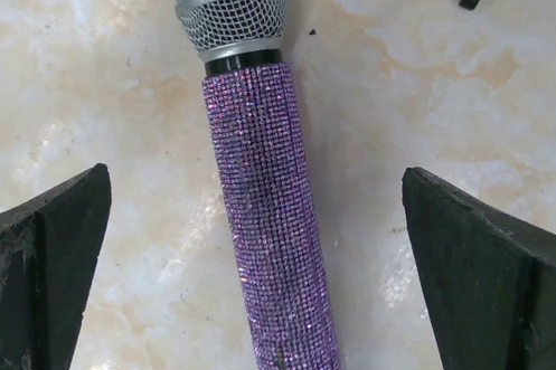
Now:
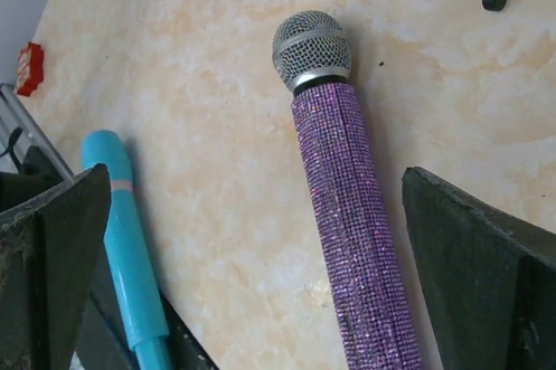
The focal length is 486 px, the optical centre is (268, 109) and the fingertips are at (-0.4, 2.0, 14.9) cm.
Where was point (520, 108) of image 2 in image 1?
[471, 125]
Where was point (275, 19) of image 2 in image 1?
out of view
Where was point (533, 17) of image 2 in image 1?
[500, 26]
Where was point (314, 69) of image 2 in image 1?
[251, 40]
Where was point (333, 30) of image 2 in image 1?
out of view
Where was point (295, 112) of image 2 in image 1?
[214, 91]
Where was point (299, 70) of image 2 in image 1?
[227, 37]
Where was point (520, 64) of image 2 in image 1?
[479, 76]
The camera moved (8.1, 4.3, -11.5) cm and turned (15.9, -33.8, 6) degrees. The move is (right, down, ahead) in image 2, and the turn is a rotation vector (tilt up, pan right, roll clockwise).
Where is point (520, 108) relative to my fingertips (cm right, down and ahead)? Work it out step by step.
In image 1: (471, 125)
Lens distortion: small
With the camera's turn undone = (471, 125) rotated by (-15.9, 33.8, -6) degrees = (1052, 270)
Disparity in x = 1052 - 520 = 532 px
Pixels from centre = 1052 - 268 = 784 px
Depth = (focal length * move right - pixels from centre * move ahead) / disparity = (486 * 8.1 - 784 * (-11.5)) / 532 = (3936.6 - (-9016)) / 532 = 12952.6 / 532 = 24.3 cm
Right of the camera ≈ 12.7 cm
Down from the camera ≈ 0.0 cm
Offset = (right, down, depth) - fingertips = (12.7, 0.0, 24.3) - (-0.4, 2.0, 14.9) = (13.1, -2.0, 9.4) cm
Between the fingers? no
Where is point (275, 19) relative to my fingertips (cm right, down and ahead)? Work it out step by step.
In image 1: out of view, so can't triangulate
Depth by eye ≈ 38.1 cm
Right of the camera = (x - centre x) * depth / focal length = (275 - 268) * 38.1 / 486 = 0.5 cm
Down from the camera = (y - centre y) * depth / focal length = (19 - 109) * 38.1 / 486 = -7.1 cm
Offset = (right, down, depth) - fingertips = (0.5, -7.1, 38.1) - (-0.4, 2.0, 14.9) = (0.9, -9.1, 23.2) cm
Between the fingers? no
